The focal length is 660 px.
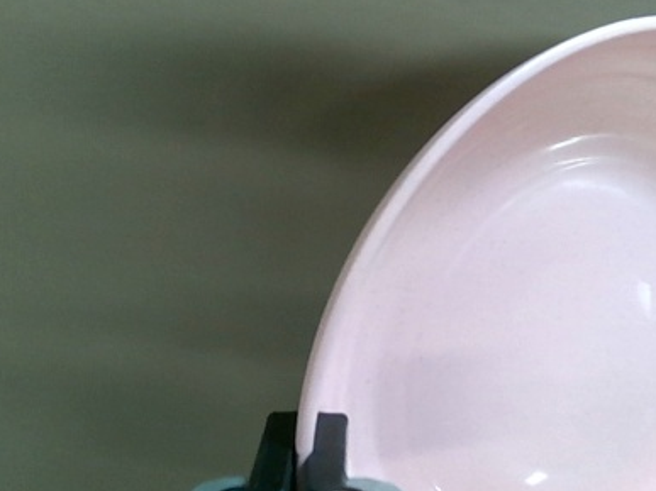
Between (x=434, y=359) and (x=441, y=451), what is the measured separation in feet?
0.093

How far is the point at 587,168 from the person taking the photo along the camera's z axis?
0.529 feet

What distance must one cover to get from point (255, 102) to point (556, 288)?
12.5 cm

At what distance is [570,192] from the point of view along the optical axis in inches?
6.40

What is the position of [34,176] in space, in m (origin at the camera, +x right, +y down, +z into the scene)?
(-0.111, -0.026, 0.250)

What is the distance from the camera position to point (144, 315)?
27.2 cm

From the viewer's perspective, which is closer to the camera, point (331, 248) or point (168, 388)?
point (331, 248)

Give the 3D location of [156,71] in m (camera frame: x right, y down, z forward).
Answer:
(-0.061, -0.062, 0.233)

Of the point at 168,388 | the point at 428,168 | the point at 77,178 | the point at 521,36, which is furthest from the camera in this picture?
the point at 168,388

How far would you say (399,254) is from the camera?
152mm

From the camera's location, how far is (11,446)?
0.987ft

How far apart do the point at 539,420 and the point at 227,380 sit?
5.57 inches

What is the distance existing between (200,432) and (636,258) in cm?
19.9

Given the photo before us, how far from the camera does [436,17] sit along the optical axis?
0.223 metres

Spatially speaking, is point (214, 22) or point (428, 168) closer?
point (428, 168)

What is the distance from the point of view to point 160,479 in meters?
0.306

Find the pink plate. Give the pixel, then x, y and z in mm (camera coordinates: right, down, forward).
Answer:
(612,317), at (78, 20, 178)

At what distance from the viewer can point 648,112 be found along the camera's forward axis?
15.6 centimetres
